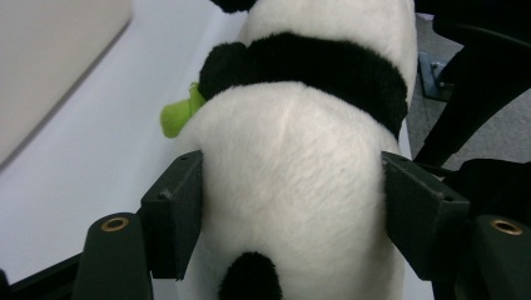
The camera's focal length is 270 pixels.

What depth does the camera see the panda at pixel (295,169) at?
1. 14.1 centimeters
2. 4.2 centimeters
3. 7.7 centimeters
3
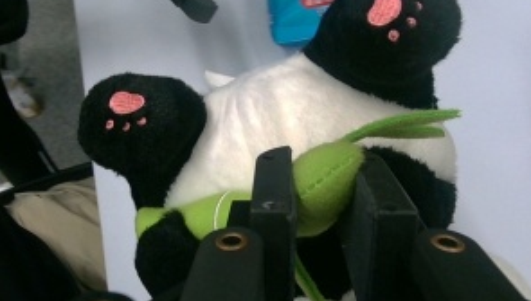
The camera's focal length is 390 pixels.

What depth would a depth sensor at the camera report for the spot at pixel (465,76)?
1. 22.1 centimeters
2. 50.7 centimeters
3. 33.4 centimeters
3
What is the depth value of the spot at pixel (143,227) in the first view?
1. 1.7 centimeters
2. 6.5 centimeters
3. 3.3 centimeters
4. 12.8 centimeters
2
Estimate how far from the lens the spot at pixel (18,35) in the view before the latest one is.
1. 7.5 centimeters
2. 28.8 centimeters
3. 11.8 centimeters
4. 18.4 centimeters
4
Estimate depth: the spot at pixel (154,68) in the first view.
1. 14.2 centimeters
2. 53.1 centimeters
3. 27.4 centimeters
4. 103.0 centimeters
3
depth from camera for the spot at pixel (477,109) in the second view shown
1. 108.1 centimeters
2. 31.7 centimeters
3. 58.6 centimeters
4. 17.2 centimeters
2
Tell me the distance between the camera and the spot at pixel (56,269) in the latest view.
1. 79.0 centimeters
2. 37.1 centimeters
2
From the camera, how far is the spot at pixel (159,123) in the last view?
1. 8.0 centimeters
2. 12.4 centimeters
2
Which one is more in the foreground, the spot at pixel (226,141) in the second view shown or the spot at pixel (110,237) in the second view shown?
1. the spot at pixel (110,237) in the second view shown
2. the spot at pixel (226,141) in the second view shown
2
